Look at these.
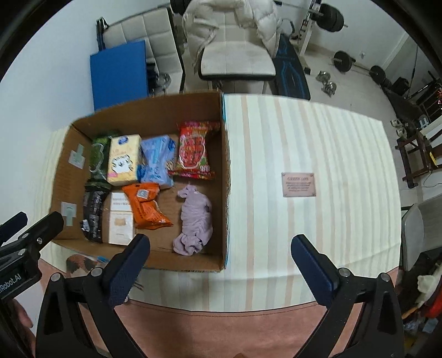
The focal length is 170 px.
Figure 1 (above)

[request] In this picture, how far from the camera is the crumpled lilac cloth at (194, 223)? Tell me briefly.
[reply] Somewhere near 24.7 cm.
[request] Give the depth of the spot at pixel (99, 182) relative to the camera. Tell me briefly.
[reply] Around 29.4 cm.
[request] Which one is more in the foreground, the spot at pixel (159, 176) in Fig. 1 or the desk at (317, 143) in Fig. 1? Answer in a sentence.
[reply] The spot at pixel (159, 176) in Fig. 1 is nearer the lens.
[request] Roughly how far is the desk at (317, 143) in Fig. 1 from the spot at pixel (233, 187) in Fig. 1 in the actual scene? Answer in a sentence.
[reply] My estimate is 21.5 cm.
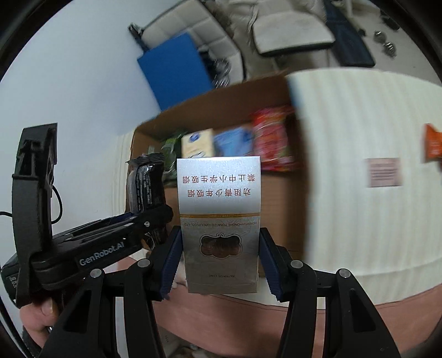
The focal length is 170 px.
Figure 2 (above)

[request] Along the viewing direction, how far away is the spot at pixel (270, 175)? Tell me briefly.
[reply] Roughly 27.9 cm from the viewpoint.
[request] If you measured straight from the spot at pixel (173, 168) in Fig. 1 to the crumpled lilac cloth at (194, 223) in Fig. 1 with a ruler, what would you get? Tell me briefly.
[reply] Straight line: 11.6 cm.
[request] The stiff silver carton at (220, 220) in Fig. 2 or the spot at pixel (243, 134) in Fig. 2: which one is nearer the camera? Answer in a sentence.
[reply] The nearer one is the stiff silver carton at (220, 220) in Fig. 2.
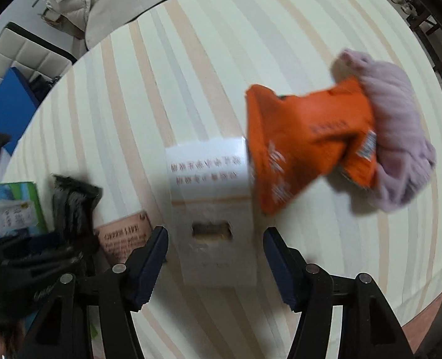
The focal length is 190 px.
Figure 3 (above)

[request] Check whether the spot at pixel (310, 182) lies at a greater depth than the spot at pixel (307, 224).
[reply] No
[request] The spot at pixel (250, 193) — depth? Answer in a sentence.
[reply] I'd estimate 12.4 cm.
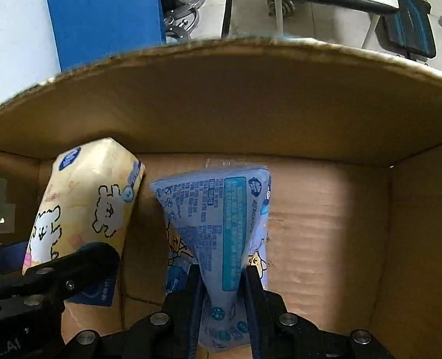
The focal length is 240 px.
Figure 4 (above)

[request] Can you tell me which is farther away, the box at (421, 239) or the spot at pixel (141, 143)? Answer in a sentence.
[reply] The spot at pixel (141, 143) is the more distant one.
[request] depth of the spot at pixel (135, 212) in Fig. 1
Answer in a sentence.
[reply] The camera is 25.0 cm from the spot at pixel (135, 212) in Fig. 1.
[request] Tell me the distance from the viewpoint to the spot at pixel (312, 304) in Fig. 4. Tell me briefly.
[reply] 13.6 cm.
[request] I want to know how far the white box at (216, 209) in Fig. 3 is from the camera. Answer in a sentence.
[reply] It's 12.8 cm away.
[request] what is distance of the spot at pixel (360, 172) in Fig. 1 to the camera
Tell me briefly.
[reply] Estimated at 30.3 cm.
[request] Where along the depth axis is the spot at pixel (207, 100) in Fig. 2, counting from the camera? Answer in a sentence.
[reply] I'd say 25.3 cm.
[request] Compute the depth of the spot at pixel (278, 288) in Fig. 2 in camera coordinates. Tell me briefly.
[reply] Estimated at 6.6 cm.
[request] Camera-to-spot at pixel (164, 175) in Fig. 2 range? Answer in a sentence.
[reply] I'd estimate 36.4 cm.
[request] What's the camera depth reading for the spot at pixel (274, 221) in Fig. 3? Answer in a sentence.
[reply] The camera is 12.6 cm from the spot at pixel (274, 221) in Fig. 3.
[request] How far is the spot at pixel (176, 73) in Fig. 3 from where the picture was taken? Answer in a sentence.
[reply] Its depth is about 12.8 cm.
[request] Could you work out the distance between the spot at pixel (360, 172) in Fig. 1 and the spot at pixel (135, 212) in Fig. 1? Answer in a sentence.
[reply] They're about 48.6 cm apart.
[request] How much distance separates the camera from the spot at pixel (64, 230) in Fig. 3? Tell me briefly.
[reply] 13.6 cm from the camera.
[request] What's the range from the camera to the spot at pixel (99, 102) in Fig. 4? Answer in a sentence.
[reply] It's roughly 9.3 cm from the lens.
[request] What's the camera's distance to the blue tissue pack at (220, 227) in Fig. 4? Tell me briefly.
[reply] 10.1 cm.
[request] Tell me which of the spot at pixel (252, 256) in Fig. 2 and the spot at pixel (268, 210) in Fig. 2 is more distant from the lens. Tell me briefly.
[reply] The spot at pixel (268, 210) in Fig. 2.
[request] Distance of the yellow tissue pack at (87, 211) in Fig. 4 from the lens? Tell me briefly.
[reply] Roughly 11.5 cm from the viewpoint.
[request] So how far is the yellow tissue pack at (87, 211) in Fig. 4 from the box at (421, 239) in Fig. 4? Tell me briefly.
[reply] approx 18.0 cm
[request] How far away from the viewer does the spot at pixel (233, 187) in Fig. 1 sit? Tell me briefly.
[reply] Depth: 30.8 cm.
